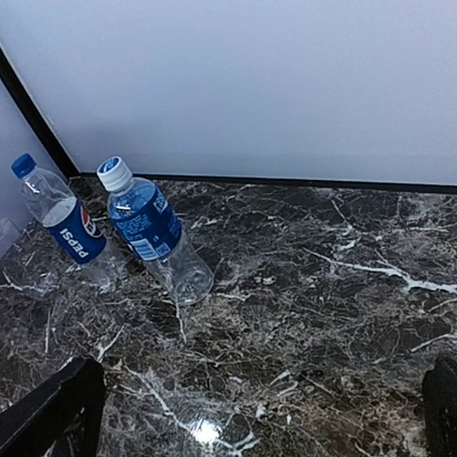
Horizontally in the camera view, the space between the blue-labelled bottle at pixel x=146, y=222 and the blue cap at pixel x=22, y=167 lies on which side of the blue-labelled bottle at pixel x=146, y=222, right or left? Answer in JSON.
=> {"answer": "left"}
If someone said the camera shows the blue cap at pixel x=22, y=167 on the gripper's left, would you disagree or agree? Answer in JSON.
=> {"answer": "agree"}
